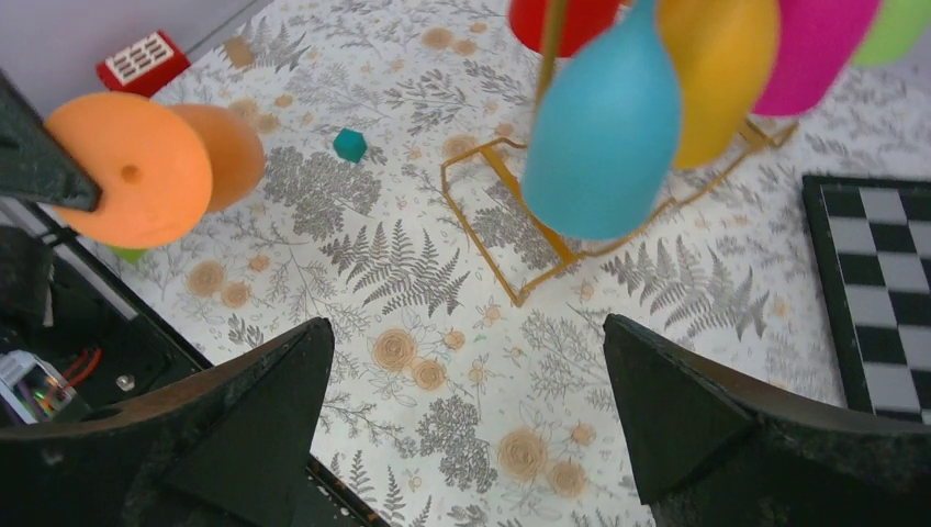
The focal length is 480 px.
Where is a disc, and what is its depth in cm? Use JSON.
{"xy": [137, 148], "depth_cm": 22.8}
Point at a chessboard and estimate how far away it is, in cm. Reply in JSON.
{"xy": [867, 213], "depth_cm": 45.5}
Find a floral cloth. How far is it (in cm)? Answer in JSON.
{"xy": [470, 436], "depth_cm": 40.9}
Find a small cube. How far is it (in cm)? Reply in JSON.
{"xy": [350, 147], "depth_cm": 51.6}
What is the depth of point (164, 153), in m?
0.231
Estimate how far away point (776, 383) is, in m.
0.413
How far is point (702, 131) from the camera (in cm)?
27.9
